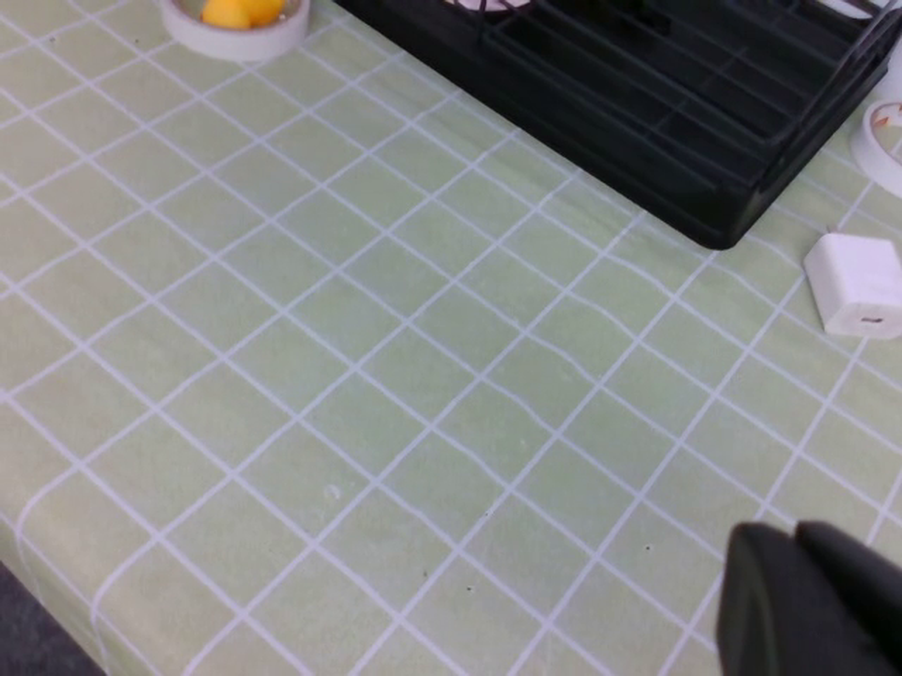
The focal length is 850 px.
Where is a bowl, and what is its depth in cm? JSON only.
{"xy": [261, 42], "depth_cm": 52.4}
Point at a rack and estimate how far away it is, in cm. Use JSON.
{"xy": [696, 104], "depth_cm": 53.1}
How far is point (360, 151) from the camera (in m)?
0.503
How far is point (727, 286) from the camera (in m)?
0.494
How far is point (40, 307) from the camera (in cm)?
40.4
